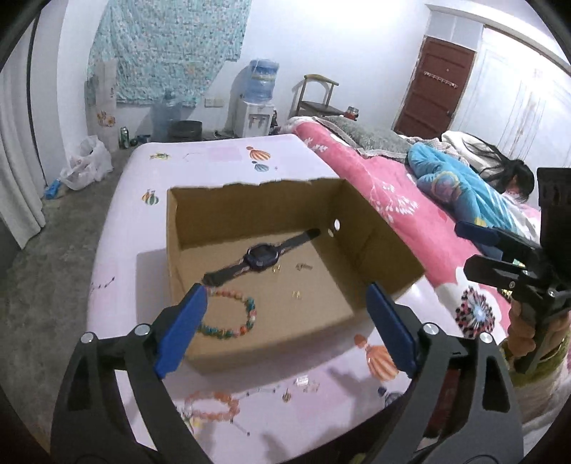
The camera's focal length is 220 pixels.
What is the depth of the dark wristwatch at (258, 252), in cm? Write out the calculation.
True size ≈ 4.3 cm
Edges: (255, 244), (266, 268)
Apparent size = √((266 − 255)² + (268 − 244)²) = 26 px
Distance from the camera = focal length × true size ÷ apparent size = 220 × 4.3 ÷ 26 = 36.4 cm
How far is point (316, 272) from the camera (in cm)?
35.4
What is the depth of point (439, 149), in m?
0.898
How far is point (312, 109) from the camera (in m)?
1.804
